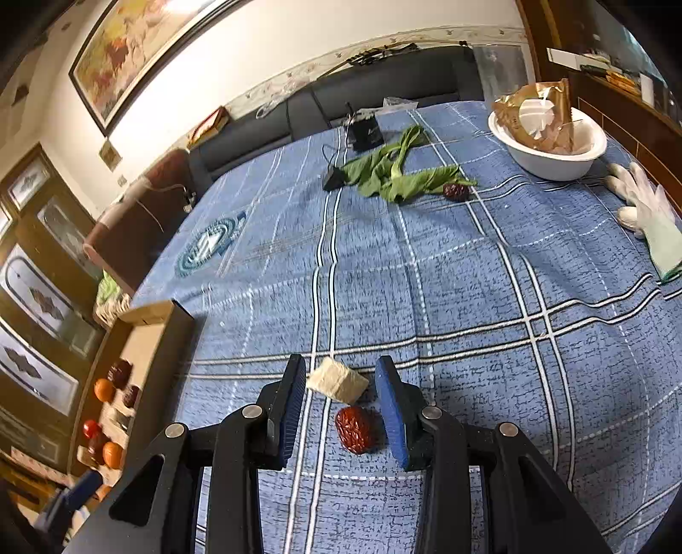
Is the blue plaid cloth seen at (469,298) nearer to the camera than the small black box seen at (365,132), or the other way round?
blue plaid cloth

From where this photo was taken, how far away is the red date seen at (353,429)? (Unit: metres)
0.132

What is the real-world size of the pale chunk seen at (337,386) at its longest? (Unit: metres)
0.032

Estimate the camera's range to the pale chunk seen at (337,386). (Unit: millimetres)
143

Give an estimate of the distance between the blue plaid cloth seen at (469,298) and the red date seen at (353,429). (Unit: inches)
4.6

